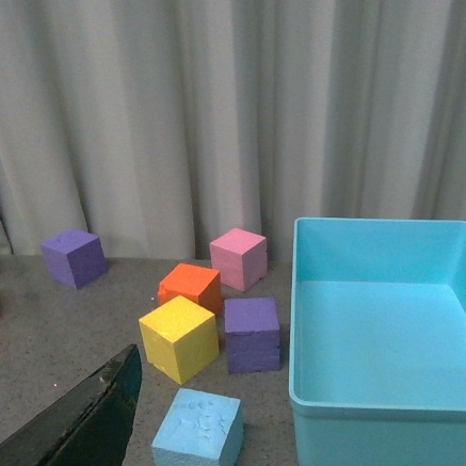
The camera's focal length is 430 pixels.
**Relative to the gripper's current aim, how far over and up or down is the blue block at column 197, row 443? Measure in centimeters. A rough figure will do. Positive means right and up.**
(-7, -22)

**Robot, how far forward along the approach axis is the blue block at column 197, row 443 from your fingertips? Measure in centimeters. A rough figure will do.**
14

